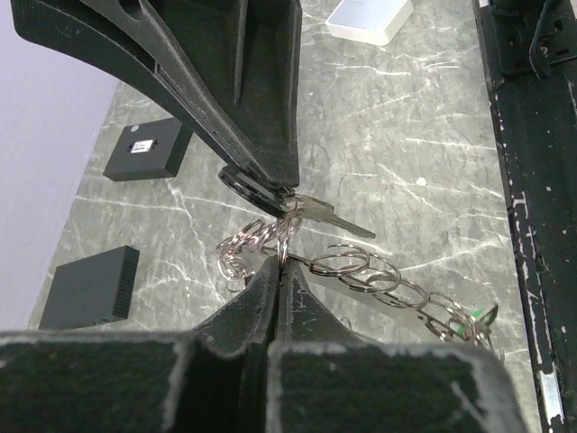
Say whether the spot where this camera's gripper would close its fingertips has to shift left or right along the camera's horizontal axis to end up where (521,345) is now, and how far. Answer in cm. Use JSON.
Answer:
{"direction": "right", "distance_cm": 17.9}

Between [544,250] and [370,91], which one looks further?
[370,91]

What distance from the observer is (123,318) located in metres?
0.52

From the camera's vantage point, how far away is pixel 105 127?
0.80 m

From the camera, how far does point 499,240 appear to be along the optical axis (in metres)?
0.33

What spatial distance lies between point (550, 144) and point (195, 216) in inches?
16.53

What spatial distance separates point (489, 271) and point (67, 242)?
0.66 meters

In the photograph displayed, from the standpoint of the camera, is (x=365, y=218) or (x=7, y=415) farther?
(x=365, y=218)

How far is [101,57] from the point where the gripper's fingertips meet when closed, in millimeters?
107

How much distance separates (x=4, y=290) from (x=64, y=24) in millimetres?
631

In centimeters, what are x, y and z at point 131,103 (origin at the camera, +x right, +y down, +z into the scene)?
(-31.5, -22.7, 78.8)

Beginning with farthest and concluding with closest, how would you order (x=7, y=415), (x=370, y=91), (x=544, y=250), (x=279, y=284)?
(x=370, y=91), (x=544, y=250), (x=279, y=284), (x=7, y=415)

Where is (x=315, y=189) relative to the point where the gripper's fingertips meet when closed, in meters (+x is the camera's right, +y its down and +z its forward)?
(0.034, -0.049, 0.303)

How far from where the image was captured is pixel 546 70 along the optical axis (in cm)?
35.8

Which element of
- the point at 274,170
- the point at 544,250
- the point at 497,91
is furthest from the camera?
the point at 497,91

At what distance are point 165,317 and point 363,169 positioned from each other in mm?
302

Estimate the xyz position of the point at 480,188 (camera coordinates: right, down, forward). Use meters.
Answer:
(0.179, -0.026, 0.355)

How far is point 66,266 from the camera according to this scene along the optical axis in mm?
604

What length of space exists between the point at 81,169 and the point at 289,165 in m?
0.74

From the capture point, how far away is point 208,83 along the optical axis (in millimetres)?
140

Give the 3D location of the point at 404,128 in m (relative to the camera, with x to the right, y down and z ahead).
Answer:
(0.129, -0.097, 0.427)

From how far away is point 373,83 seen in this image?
0.48 meters

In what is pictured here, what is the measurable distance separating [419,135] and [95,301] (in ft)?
1.53

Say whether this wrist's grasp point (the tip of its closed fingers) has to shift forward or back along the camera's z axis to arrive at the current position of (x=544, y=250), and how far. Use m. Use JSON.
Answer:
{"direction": "forward", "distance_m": 0.157}

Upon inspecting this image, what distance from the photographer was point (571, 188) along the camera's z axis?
31.3 centimetres

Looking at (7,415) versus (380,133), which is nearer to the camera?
(7,415)

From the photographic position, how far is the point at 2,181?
0.64m
